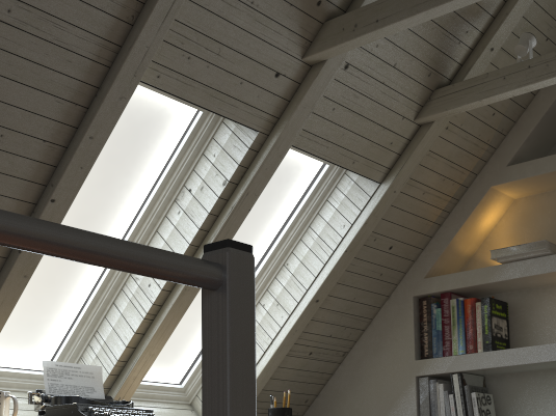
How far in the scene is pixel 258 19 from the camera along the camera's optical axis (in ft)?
8.69

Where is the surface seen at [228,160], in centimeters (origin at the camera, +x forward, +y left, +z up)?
(295, 15, 14)

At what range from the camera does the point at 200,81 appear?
2.66 meters

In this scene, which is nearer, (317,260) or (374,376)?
(317,260)

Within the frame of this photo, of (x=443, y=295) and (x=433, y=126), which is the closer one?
(x=433, y=126)

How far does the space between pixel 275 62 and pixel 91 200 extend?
75cm

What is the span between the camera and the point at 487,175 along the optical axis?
3.61 metres

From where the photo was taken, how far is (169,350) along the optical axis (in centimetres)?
362

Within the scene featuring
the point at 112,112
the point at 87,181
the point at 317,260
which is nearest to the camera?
the point at 112,112

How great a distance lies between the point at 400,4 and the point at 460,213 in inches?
49.5

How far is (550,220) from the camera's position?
3.60m

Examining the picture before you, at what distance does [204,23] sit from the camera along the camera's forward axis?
8.40 ft

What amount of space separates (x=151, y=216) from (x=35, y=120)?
2.34 feet

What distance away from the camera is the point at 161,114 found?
2981 mm

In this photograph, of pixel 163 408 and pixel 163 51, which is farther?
pixel 163 408

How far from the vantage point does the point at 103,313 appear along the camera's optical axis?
320cm

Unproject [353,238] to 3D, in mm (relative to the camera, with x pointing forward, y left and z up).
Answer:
(3368, -278, -110)

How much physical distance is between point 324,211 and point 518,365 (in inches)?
36.8

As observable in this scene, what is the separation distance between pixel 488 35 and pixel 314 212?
2.93ft

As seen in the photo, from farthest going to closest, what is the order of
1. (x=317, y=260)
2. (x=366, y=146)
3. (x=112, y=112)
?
(x=317, y=260)
(x=366, y=146)
(x=112, y=112)

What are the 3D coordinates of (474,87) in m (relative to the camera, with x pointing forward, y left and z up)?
(3.10, -0.65, 0.40)

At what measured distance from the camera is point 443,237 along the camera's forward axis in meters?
3.68

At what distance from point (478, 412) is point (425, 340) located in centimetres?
38
